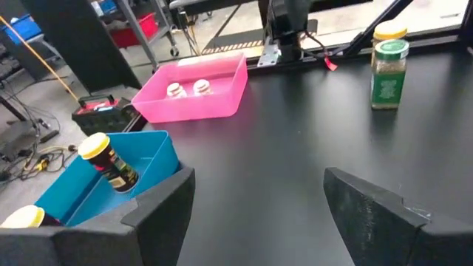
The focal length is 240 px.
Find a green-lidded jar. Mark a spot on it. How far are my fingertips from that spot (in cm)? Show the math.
Where the fingertips would meet: at (261, 177), depth ≈ 11.0 cm
Green-lidded jar: at (392, 49), depth ≈ 36.0 cm
Forward = object depth − fingertip depth = 36.0 − 11.0 = 25.0 cm
Right of the fingertips ≈ 22.2 cm
Down from the fingertips ≈ -15.0 cm
Distance = √(forward² + right² + down²) = √(25.0² + 22.2² + (-15.0)²) = 36.6 cm
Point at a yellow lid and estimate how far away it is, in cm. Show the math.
Position in the image: (94, 144)
Opposite edges: (82, 156), (104, 134)
Size in pixels = √((104 − 82)² + (156 − 134)²) = 31 px
Real size ≈ 4.8 cm
Distance = focal length × real size / size in pixels = 240 × 4.8 / 31 = 37.2 cm
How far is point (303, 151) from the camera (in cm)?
39.9
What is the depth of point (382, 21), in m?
0.481
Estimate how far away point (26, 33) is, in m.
2.880
